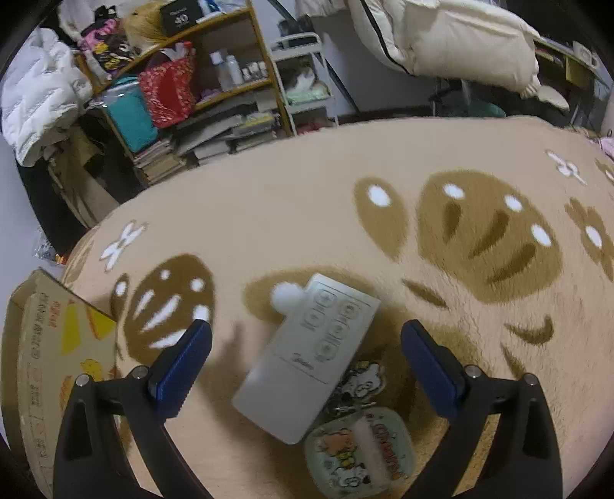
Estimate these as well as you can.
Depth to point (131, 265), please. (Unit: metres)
Approximately 0.229 metres
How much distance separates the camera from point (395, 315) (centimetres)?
Approximately 14.8 centimetres
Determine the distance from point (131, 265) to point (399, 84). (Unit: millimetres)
Approximately 1408 millimetres
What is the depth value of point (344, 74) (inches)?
Approximately 36.4 inches
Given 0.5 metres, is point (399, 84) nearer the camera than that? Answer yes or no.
No
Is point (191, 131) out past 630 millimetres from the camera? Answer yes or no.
Yes
